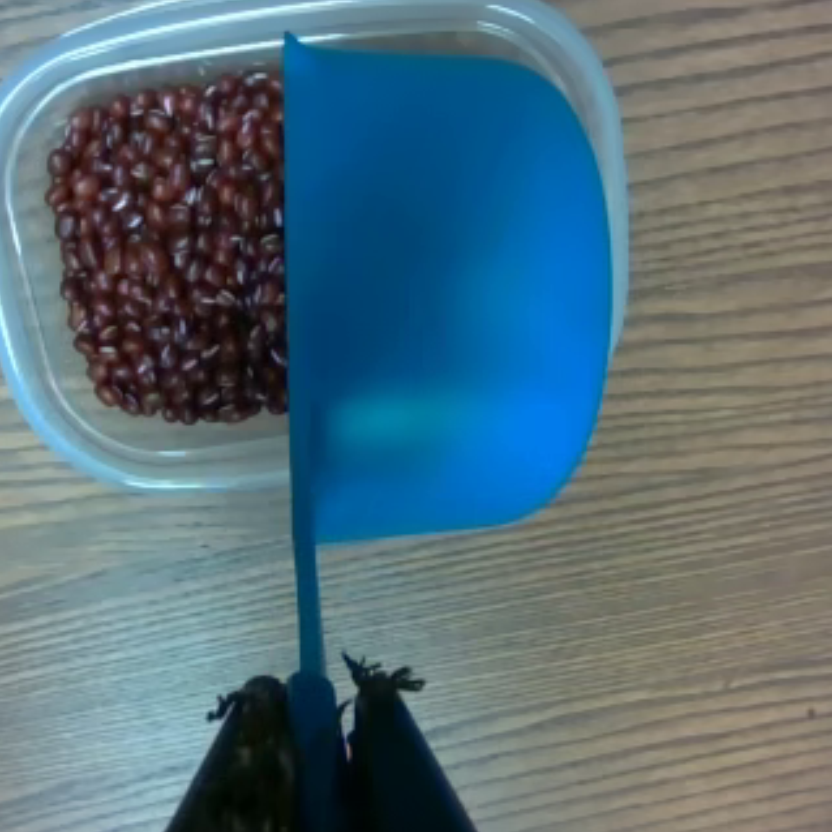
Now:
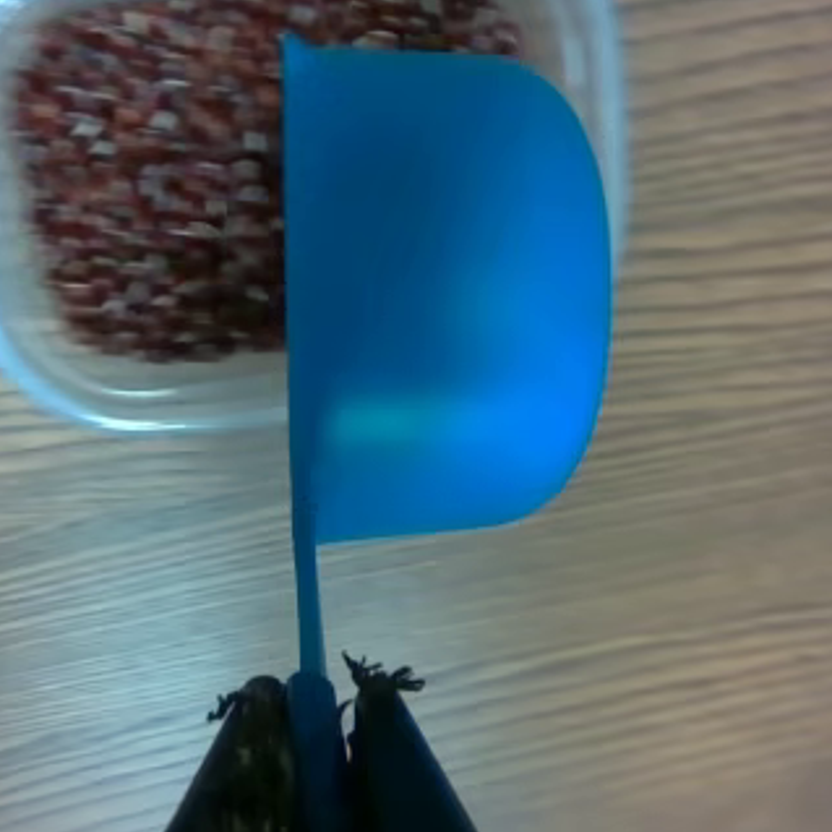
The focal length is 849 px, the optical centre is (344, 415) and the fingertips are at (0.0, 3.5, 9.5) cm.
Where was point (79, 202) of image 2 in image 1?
[114, 271]
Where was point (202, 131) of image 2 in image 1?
[230, 208]
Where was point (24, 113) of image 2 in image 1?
[67, 189]
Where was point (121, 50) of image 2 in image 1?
[157, 132]
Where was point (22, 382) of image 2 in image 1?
[49, 436]
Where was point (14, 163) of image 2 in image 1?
[54, 233]
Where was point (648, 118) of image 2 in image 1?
[649, 191]
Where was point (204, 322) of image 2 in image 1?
[227, 384]
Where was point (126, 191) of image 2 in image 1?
[158, 262]
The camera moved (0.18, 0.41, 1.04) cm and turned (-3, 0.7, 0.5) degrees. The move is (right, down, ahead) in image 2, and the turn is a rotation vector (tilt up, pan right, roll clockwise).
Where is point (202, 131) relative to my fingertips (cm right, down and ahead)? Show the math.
Match in image 1: (230, 208)
Lens distortion: small
Corrected for the turn = (230, 208) rotated by (3, -0.7, -0.5) degrees = (216, 161)
Shift in y = 161 - 131 = 30 px
Pixels from centre = 161 - 415 = -254 px
Depth = (focal length × move down - pixels from centre × move ahead) / shift = (849 × 0.41 - (-254) × 1.04) / 30 = (348.09 - (-264.16)) / 30 = 612.25 / 30 = 20.4 cm
Right of the camera = (x - centre x) × depth / focal length = (202 - 344) × 20.4 / 849 = -3.4 cm
Down from the camera = (y - centre y) × depth / focal length = (131 - 415) × 20.4 / 849 = -6.8 cm
From the fingertips = (right, down, depth) - fingertips = (-3.4, -6.8, 20.4) - (0.0, 3.5, 9.5) = (-3.4, -10.3, 10.9) cm
Would the fingertips close on that exact spot? no
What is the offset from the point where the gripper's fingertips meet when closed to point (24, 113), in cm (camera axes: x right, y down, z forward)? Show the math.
Match in image 1: (67, 189)
Lens distortion: small
Corrected for the turn = (67, 189) rotated by (3, -0.7, -0.5) degrees = (49, 142)
Shift in y = 142 - 113 = 29 px
Pixels from centre = 142 - 415 = -273 px
Depth = (focal length × move down - pixels from centre × move ahead) / shift = (849 × 0.41 - (-273) × 1.04) / 29 = (348.09 - (-283.92)) / 29 = 632.01 / 29 = 21.8 cm
Right of the camera = (x - centre x) × depth / focal length = (24 - 344) × 21.8 / 849 = -8.2 cm
Down from the camera = (y - centre y) × depth / focal length = (113 - 415) × 21.8 / 849 = -7.8 cm
From the fingertips = (right, down, depth) - fingertips = (-8.2, -7.8, 21.8) - (0.0, 3.5, 9.5) = (-8.2, -11.3, 12.3) cm
Would the fingertips close on that exact spot? no
